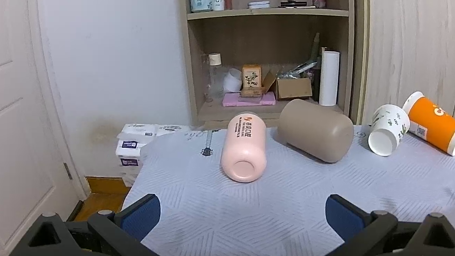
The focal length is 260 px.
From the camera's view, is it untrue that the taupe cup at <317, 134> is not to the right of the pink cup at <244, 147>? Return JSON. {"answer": "yes"}
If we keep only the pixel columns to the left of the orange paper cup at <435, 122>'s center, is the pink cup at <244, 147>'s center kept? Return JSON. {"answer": "yes"}
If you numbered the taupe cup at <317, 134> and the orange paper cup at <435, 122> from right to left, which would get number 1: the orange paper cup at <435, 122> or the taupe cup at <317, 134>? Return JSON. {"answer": "the orange paper cup"}
